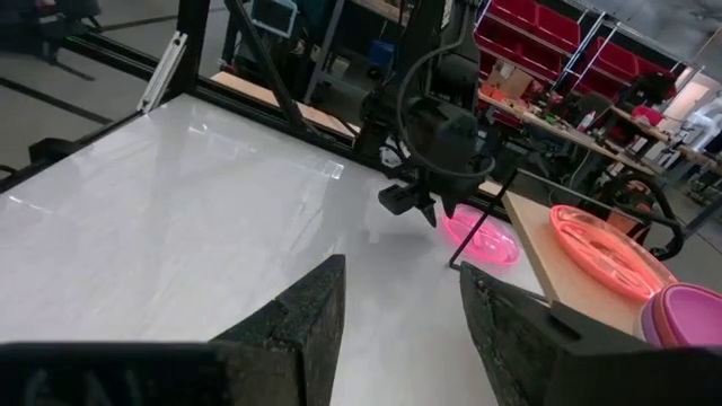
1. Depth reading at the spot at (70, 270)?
31.8 centimetres.
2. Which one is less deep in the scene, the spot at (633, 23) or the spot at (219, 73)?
The spot at (219, 73).
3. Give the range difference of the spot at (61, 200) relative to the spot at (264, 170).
-18.3 centimetres.
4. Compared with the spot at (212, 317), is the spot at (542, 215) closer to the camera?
No.
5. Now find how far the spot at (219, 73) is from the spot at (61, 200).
46.5 centimetres.
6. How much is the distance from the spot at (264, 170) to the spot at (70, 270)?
28.1 centimetres.
